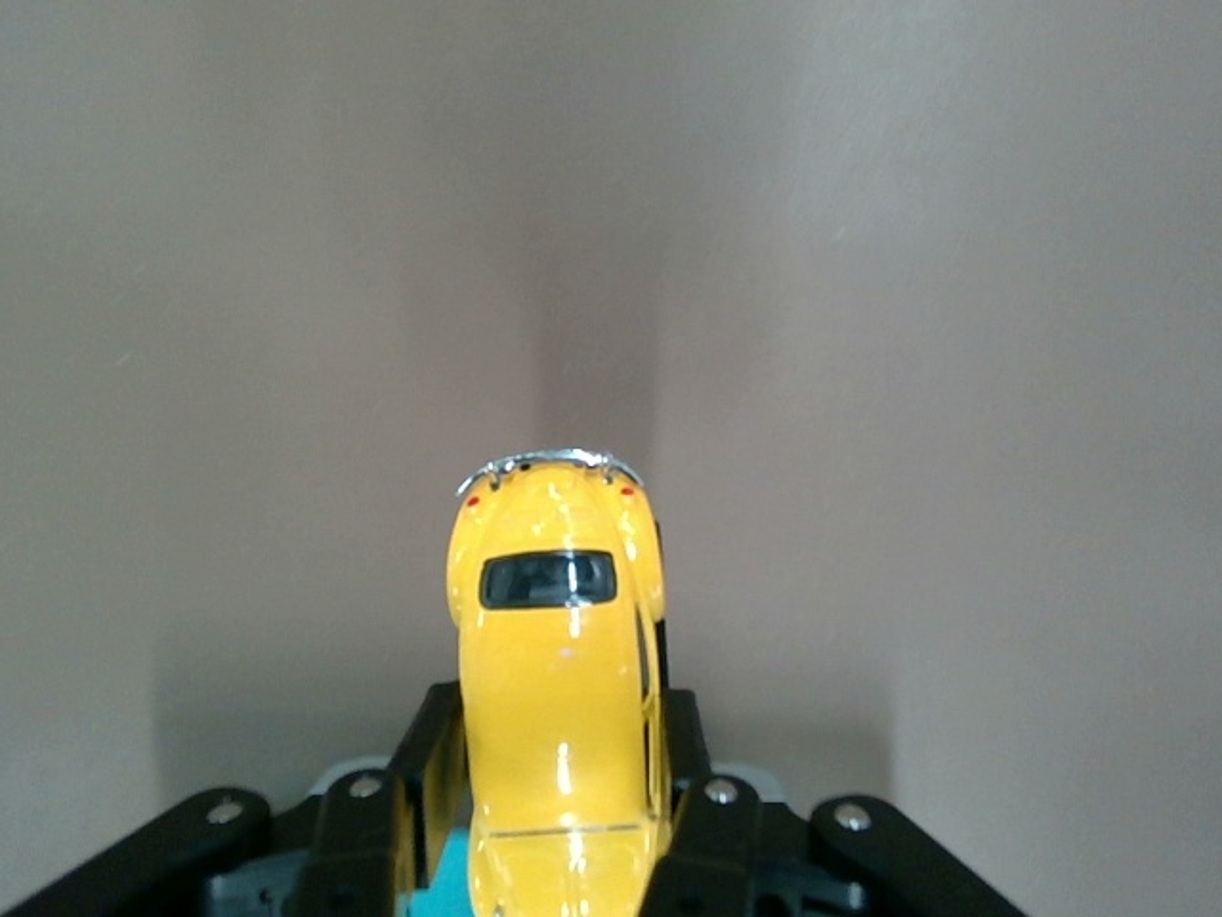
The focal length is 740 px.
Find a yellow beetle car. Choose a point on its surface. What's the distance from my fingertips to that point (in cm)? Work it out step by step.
Where the fingertips would meet: pixel (566, 730), depth ≈ 16.4 cm
Yellow beetle car: pixel (554, 572), depth ≈ 14.4 cm
Ahead = object depth − fingertip depth = 14.4 − 16.4 = -2.0 cm
Right of the fingertips ≈ -0.1 cm
Down from the fingertips ≈ -3.8 cm
Straight-line distance = √(ahead² + right² + down²) = √((-2.0)² + (-0.1)² + (-3.8)²) = 4.3 cm
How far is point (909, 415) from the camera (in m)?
0.282
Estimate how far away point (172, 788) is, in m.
0.344
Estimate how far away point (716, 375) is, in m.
0.294
